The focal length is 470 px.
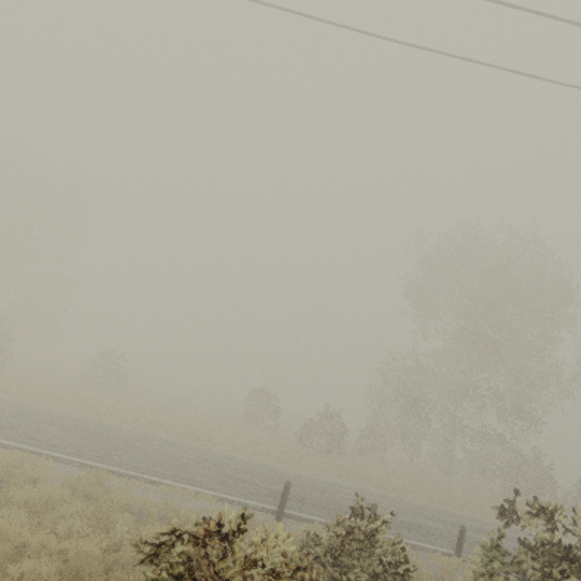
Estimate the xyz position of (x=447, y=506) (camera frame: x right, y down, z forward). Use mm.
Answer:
(7715, 10604, 21217)

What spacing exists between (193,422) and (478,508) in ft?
51.7

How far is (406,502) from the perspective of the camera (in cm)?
1833

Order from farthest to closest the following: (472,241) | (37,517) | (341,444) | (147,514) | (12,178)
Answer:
(12,178) > (472,241) > (341,444) > (147,514) > (37,517)

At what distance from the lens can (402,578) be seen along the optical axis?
6.71 meters

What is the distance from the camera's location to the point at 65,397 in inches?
986

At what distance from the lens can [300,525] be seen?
12.2 metres

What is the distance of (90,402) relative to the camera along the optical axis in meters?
23.4

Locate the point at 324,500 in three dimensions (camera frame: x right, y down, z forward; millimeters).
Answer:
(1159, 6934, 14767)

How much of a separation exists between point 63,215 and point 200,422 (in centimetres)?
2941

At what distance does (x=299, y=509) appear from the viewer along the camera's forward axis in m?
13.2

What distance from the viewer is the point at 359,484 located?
21341 mm

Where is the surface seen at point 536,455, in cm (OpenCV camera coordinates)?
(1564, 1051, 2721)

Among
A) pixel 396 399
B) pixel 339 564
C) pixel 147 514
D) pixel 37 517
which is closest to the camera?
pixel 339 564

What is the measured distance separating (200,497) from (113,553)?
4805 mm

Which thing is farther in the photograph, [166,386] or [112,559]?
[166,386]

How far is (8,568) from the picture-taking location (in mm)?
6770

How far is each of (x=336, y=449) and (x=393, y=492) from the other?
649 cm

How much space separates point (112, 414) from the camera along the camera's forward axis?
22.7 metres

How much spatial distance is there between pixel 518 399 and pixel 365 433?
1038cm

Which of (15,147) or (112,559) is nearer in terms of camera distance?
(112,559)

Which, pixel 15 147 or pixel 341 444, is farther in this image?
pixel 15 147
